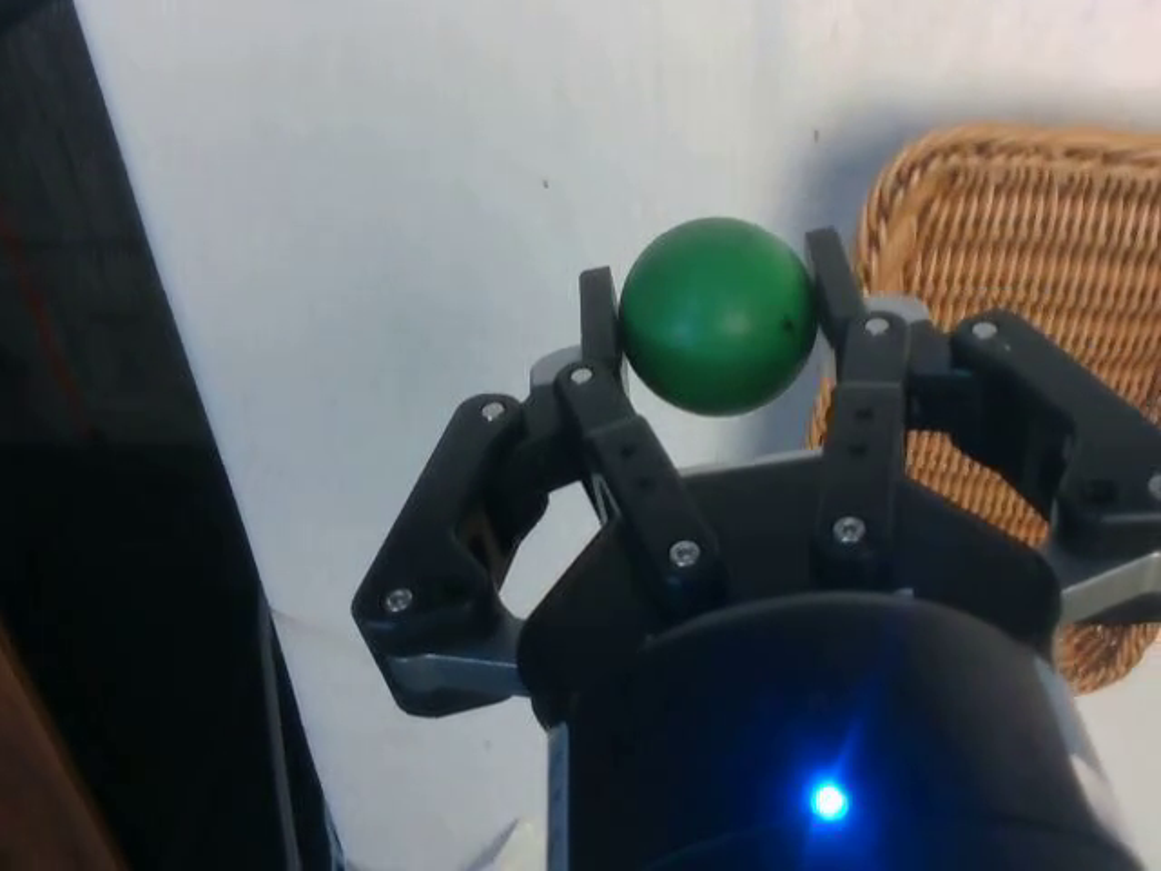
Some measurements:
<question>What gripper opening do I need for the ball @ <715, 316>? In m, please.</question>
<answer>Just about 0.036 m.</answer>
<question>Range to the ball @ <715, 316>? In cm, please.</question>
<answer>Around 19.6 cm.</answer>
